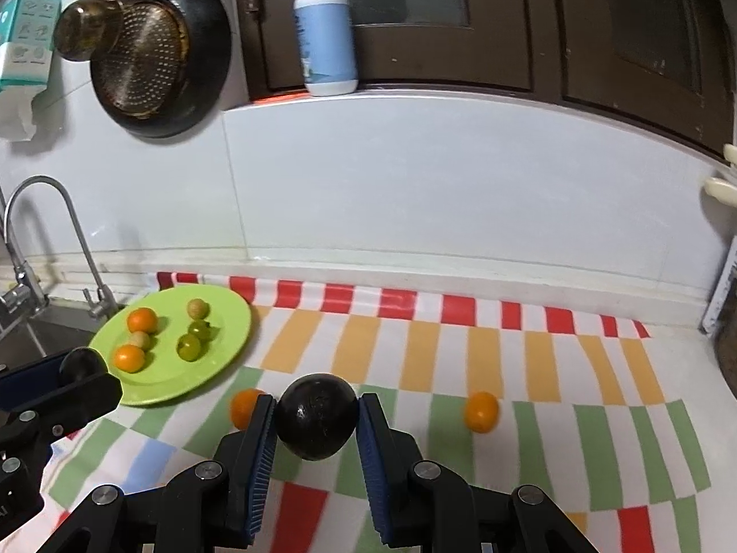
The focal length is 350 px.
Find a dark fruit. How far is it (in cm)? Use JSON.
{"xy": [316, 415], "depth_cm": 10.8}
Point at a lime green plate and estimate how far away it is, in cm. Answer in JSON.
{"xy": [167, 376], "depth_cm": 35.0}
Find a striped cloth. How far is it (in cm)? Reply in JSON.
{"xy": [588, 428], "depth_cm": 23.7}
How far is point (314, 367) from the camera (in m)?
0.35
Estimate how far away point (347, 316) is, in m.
0.42
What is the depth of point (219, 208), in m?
0.44
